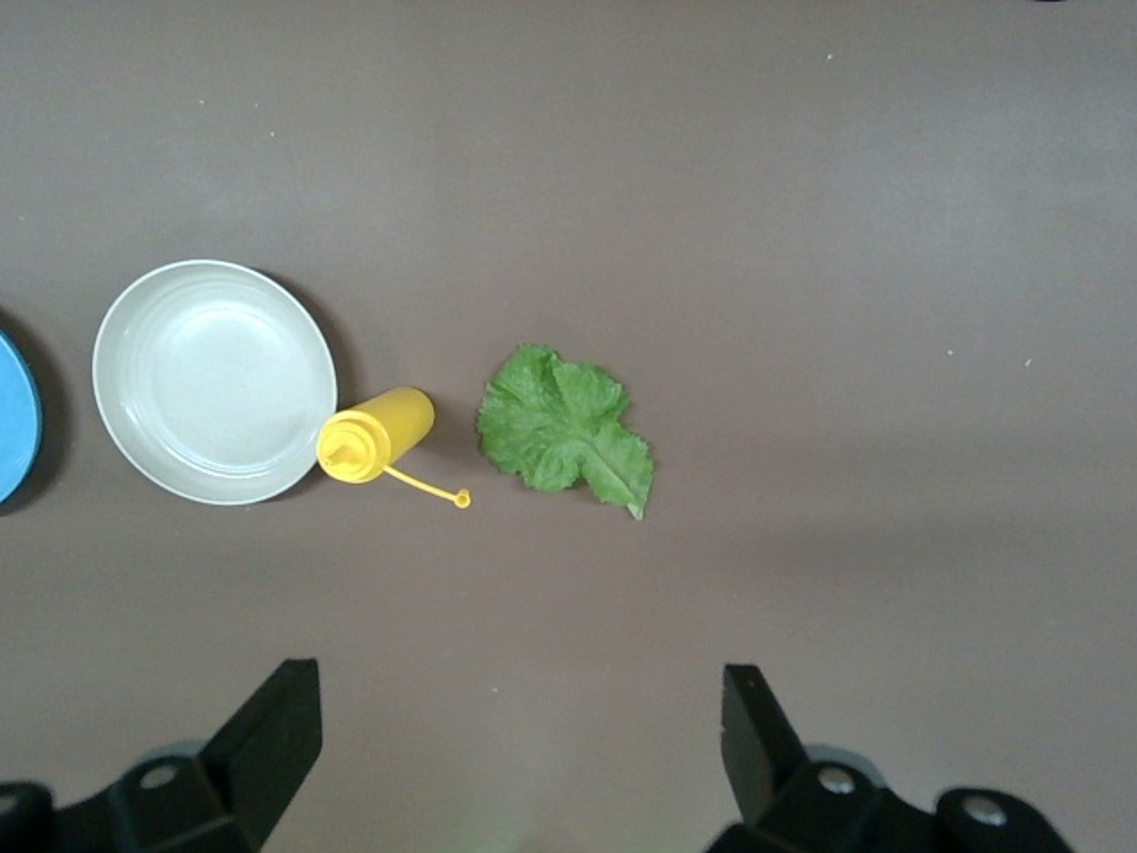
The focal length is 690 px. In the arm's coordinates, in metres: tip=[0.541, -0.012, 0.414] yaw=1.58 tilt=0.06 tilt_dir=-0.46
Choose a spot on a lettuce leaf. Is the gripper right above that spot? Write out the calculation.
Lettuce leaf: pixel (567, 429)
Going straight down, the gripper lands at: (567, 420)
Offset right in the picture ≈ -0.001 m
Offset up in the picture ≈ -0.008 m
Picture right, in the arm's axes = (cos(yaw), sin(yaw)) = (cos(1.58), sin(1.58)) = (-0.009, 1.000)
Picture up, in the arm's axes = (-sin(yaw), cos(yaw)) = (-1.000, -0.009)
Move = offset right × picture right + offset up × picture up = -0.001 × (-0.009, 1.000) + (-0.008) × (-1.000, -0.009) = (0.008, -0.001) m
Target = tip + move = (0.541, -0.012) + (0.008, -0.001) = (0.549, -0.013) m
Length of the move = √(0.008² + (-0.001)²) = 0.008 m
Lined up (within 0.02 m)? 0.008 < 0.02, so yes
